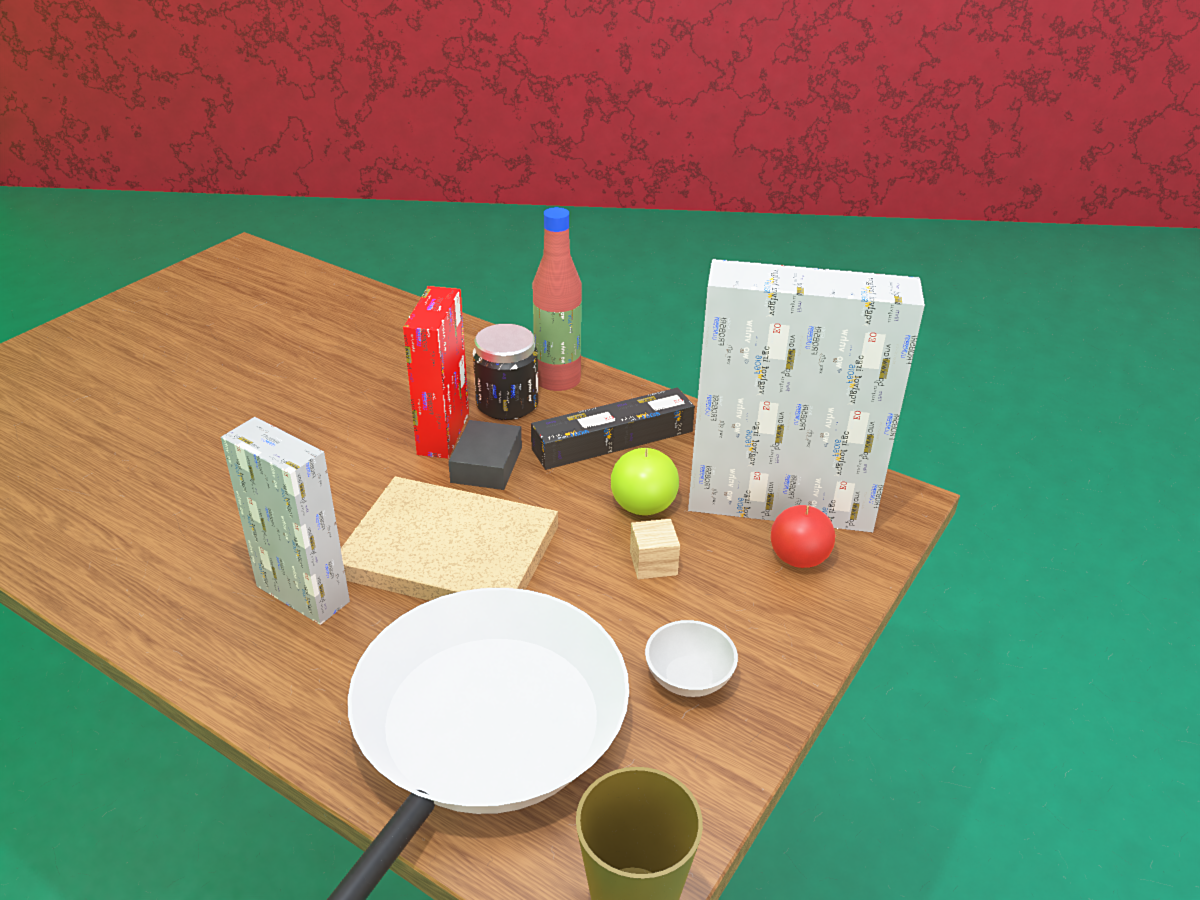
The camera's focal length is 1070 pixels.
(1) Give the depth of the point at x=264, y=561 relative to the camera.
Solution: The depth is 103.4 centimetres.
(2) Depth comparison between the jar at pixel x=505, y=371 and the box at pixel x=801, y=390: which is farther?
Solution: I think the jar.
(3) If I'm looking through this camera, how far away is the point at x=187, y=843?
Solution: Approximately 175.1 centimetres.
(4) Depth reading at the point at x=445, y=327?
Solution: Roughly 117.2 centimetres.
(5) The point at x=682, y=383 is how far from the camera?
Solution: Maybe 288.1 centimetres.
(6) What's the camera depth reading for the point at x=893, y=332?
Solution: That's 100.9 centimetres.
